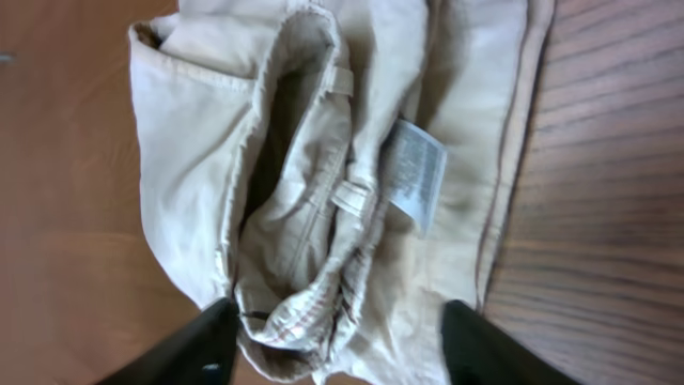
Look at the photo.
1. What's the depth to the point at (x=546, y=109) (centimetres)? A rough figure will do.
17 centimetres or so.
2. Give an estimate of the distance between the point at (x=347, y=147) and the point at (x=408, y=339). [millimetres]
~129 millimetres
